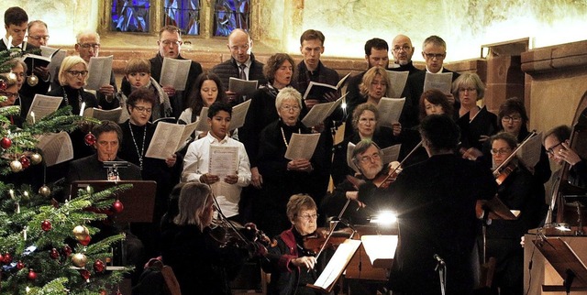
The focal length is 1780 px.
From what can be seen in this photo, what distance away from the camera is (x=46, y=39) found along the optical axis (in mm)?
13864

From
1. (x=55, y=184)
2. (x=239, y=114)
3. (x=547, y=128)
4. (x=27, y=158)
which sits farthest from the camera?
(x=547, y=128)

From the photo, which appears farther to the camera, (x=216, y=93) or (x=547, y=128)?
(x=547, y=128)

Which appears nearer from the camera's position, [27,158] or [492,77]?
[27,158]

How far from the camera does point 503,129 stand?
14005 mm

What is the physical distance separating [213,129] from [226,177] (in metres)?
0.40

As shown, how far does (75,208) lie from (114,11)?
10.4 m

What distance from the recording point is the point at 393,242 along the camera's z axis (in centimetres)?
984

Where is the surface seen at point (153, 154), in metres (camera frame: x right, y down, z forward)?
(-0.99, 0.05, 12.57)

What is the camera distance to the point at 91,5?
18.1 metres

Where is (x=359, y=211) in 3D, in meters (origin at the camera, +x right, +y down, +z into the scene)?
(0.46, 0.44, 12.39)

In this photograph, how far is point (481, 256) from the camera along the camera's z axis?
11700mm

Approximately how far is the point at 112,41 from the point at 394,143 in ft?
17.7

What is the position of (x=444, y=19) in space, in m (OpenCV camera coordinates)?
(1.60, -1.36, 18.92)

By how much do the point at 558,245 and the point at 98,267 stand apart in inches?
106

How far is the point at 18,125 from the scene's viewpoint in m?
11.2

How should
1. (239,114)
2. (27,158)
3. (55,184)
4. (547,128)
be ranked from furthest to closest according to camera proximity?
1. (547,128)
2. (239,114)
3. (55,184)
4. (27,158)

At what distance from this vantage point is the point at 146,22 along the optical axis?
18886 millimetres

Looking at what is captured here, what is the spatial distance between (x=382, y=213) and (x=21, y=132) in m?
1.83

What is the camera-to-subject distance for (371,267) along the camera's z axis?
1120 cm

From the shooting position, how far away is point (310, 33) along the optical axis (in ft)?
48.6

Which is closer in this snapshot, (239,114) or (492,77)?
(239,114)

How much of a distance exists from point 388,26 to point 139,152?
249 inches
